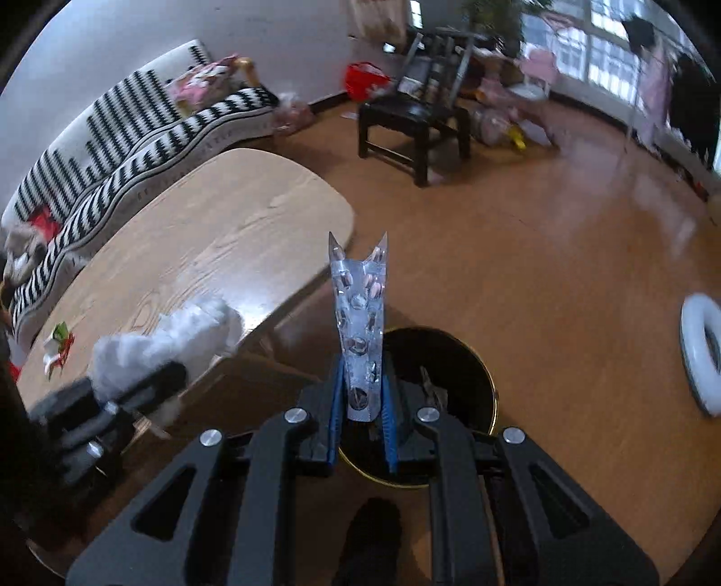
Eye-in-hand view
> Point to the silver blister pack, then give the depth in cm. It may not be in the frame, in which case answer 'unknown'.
(360, 310), 11.4 centimetres
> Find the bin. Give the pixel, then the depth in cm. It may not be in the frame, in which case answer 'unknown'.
(455, 360), 41.7 centimetres
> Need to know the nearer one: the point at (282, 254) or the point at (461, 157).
the point at (282, 254)
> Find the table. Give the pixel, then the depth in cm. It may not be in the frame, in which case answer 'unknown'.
(216, 225), 34.8 centimetres
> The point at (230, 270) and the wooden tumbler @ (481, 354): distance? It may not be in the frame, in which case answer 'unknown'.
unknown
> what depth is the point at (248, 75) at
80.0 centimetres
